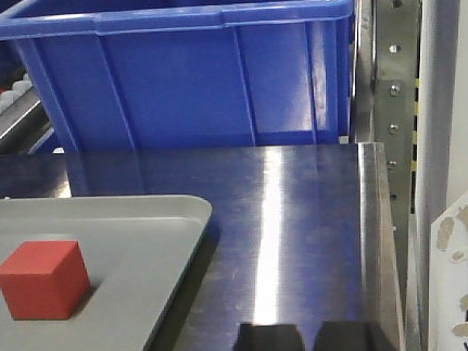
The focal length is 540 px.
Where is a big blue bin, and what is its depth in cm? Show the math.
Location: (140, 58)
Opposite edges: (23, 60), (350, 60)
Span in pixels = 350 - 23 = 327 px
Real span ≈ 32.9 cm
Distance = focal length · real span / span in pixels = 540 · 32.9 / 327 = 54.3 cm
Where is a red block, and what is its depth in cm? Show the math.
Location: (43, 277)
Opposite edges: (42, 241), (42, 318)
Span in pixels = 318 - 241 = 77 px
Real span ≈ 4.6 cm
Distance = focal length · real span / span in pixels = 540 · 4.6 / 77 = 32.3 cm
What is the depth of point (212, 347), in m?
0.305
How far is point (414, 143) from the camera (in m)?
0.692
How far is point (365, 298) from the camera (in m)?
0.326
